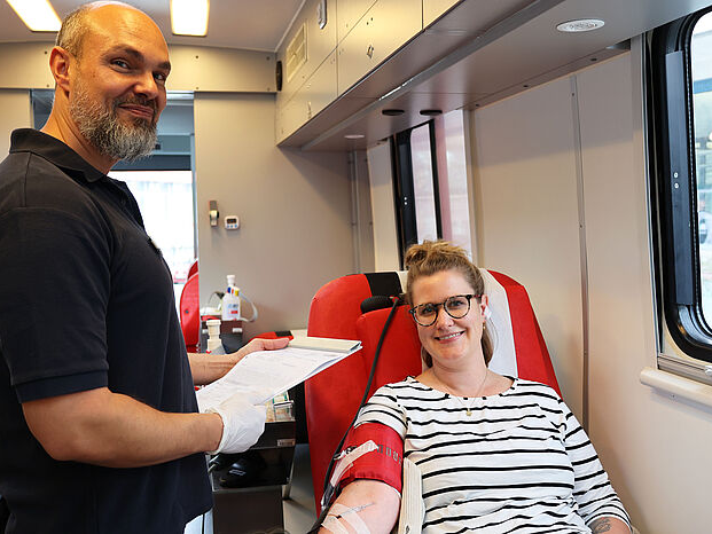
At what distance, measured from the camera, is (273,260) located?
183 inches

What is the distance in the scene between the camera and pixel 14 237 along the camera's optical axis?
37.8 inches

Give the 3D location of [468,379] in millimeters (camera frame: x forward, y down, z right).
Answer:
(2075, 368, 366)

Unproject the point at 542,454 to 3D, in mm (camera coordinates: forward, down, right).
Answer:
(1898, 559, 557)

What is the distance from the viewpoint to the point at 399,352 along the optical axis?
232 cm

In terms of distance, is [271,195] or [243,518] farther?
[271,195]

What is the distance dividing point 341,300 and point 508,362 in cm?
67

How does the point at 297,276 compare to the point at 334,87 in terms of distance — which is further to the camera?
the point at 297,276

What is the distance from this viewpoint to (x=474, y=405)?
2.01 metres

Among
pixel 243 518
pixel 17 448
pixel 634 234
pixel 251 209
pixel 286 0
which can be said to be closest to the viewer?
pixel 17 448

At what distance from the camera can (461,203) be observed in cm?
331

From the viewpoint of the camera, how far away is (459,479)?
1.83 m

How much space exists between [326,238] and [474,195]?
1768 millimetres

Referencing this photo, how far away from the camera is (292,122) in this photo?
4011 mm

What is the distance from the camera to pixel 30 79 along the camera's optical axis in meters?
4.24

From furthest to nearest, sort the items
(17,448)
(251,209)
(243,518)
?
(251,209) > (243,518) > (17,448)

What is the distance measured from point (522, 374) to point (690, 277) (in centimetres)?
66

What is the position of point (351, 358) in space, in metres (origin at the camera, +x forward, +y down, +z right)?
(2.38, 0.34, -0.02)

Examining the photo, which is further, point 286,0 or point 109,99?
point 286,0

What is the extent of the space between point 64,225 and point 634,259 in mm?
1893

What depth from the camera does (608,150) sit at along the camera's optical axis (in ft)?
7.58

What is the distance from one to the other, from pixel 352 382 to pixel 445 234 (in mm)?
1489

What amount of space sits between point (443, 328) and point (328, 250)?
2.76 metres
